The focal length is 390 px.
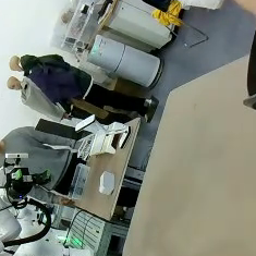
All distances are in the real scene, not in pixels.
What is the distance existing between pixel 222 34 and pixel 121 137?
1.615 meters

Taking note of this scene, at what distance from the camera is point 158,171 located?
120.8 centimetres

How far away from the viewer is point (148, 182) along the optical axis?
125.4 centimetres

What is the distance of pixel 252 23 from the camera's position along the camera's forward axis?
292.5 centimetres

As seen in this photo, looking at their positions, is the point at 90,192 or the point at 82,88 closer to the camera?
the point at 90,192

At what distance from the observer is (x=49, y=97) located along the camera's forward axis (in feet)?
12.902

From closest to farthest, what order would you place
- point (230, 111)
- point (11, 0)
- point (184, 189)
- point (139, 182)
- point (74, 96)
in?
point (230, 111), point (184, 189), point (139, 182), point (74, 96), point (11, 0)

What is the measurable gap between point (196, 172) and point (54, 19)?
394.5cm

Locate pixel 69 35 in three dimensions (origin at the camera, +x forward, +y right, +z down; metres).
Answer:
(4.401, -0.676, -1.064)

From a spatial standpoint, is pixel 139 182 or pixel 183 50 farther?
pixel 183 50

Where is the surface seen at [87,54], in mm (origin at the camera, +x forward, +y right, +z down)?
(4169, -435, -785)

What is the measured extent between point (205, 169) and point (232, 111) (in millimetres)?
153

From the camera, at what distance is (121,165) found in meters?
2.159

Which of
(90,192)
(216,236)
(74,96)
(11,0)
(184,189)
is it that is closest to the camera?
(216,236)

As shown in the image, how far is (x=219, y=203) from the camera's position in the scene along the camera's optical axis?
816 millimetres

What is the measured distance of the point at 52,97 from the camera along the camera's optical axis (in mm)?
3930

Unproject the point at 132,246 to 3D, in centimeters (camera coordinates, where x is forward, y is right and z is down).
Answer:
(119.2, 1.1, 37.0)

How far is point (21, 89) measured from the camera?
4.216 m

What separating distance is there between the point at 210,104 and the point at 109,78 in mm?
3513

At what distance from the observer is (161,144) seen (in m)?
1.263

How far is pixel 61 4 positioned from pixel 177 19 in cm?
142.3

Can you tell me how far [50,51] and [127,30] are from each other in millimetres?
960

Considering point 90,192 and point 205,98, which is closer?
point 205,98
